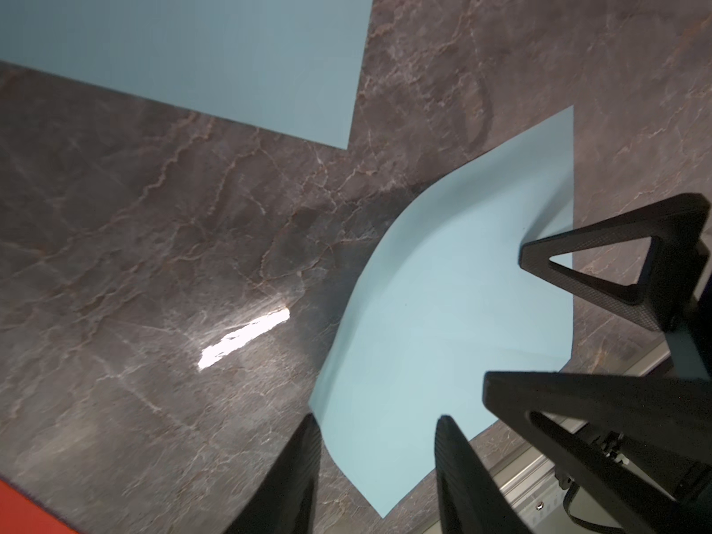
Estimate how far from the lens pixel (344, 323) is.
145 mm
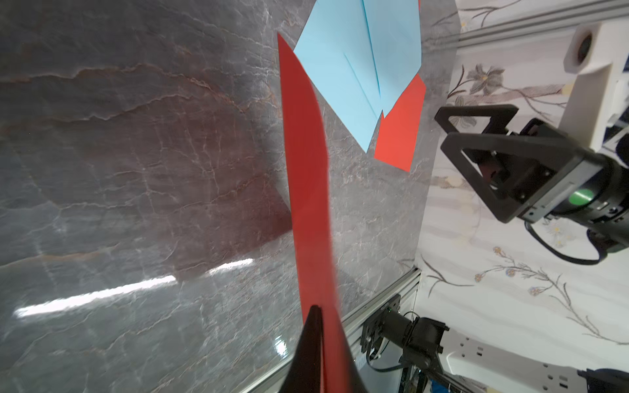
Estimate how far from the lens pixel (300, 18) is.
223 mm
